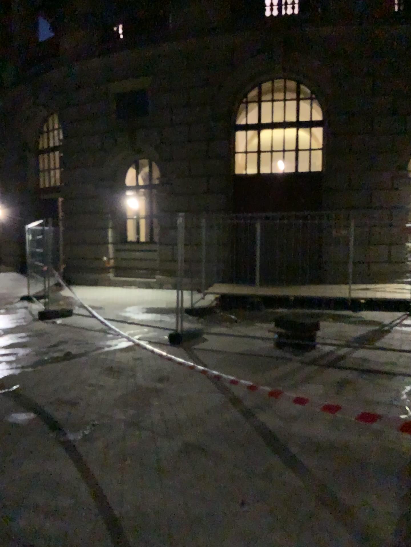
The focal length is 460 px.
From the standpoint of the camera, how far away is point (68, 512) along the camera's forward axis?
2.46 m

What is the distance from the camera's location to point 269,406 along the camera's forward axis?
13.9 feet

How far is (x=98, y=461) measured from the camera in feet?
9.96

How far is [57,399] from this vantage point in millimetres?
4234

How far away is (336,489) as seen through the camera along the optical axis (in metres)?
2.76

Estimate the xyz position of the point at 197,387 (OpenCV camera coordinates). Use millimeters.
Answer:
(-81, 1252, 4809)

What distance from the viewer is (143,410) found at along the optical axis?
158 inches

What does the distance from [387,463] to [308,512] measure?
36.0 inches

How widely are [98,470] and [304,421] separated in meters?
1.82

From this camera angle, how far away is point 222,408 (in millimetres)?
4133

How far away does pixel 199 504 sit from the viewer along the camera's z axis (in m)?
2.58

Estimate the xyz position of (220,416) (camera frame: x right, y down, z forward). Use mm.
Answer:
(135, 1276, 3918)

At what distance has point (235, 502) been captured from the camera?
8.56ft

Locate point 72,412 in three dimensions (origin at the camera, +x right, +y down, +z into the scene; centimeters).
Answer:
(-113, 124, 392)
